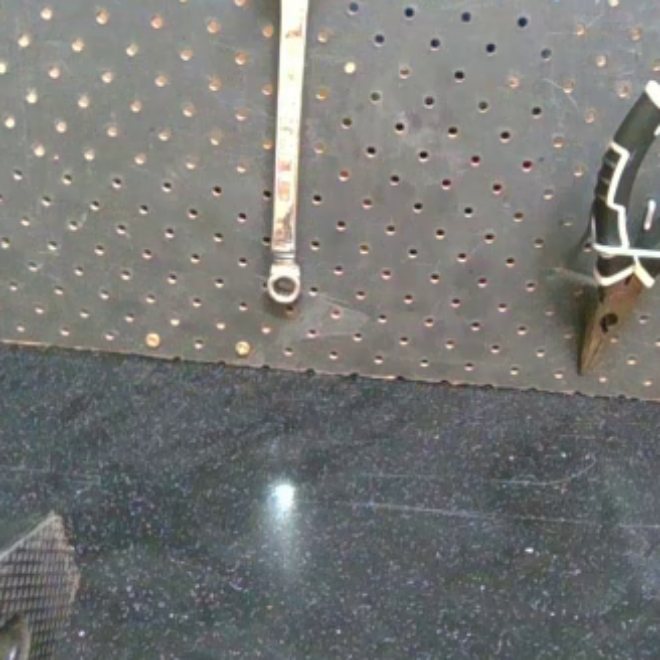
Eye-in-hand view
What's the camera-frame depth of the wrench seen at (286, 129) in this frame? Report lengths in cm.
That's 32 cm.
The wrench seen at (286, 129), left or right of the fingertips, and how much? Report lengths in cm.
6 cm to the left.
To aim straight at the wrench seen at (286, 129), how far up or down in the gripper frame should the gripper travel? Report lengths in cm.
1 cm up in the wrist view.
